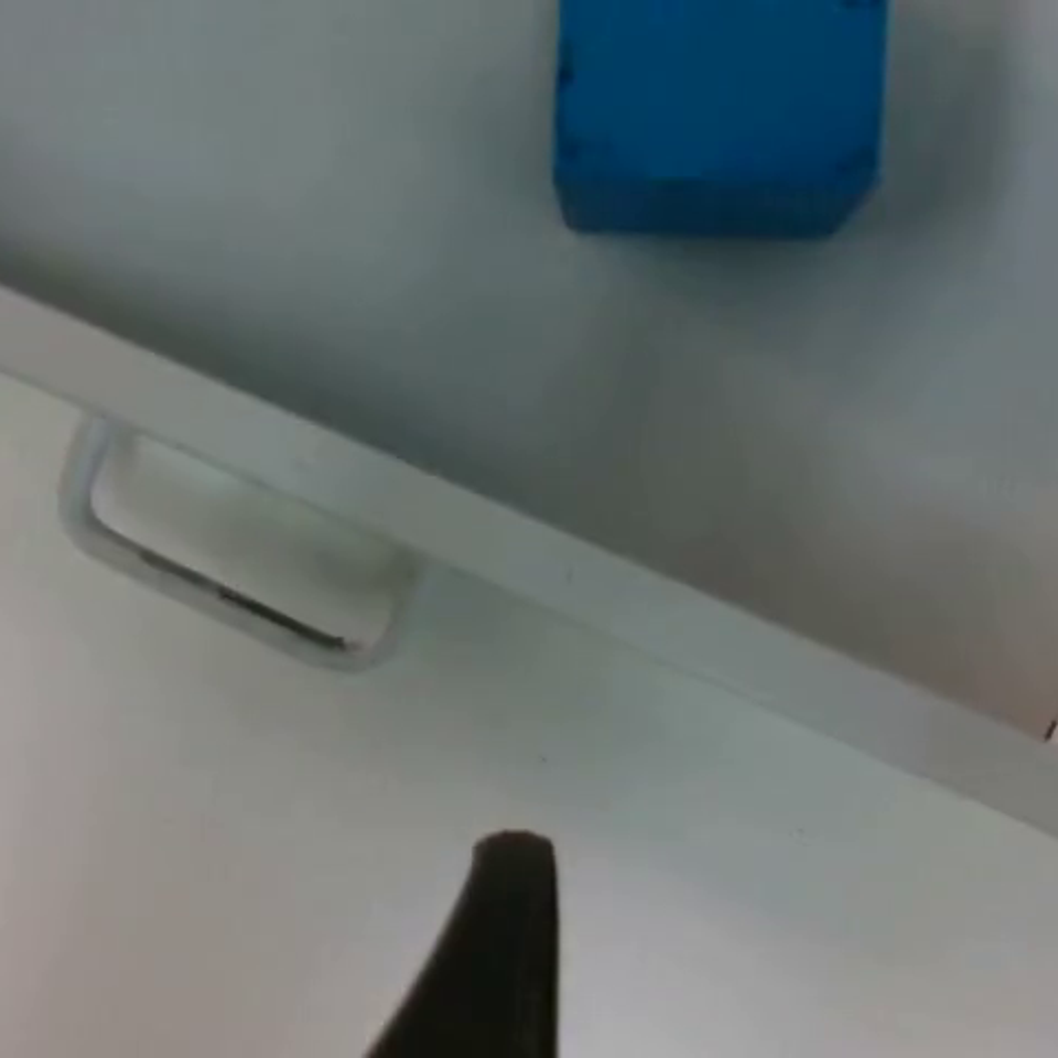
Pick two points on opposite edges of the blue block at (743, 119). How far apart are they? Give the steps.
Real span ≈ 5.0 cm
Endpoints: (556, 119), (880, 119)
Span in pixels = 880 - 556 = 324 px
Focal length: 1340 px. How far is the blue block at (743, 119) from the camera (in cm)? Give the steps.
Depth = focal length * real span / span in pixels = 1340 * 5.0 / 324 = 20.7 cm
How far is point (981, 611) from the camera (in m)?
0.259
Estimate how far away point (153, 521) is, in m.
0.268
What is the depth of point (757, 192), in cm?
22.1
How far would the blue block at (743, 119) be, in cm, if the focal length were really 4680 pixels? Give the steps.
Depth = focal length * real span / span in pixels = 4680 * 5.0 / 324 = 72.2 cm
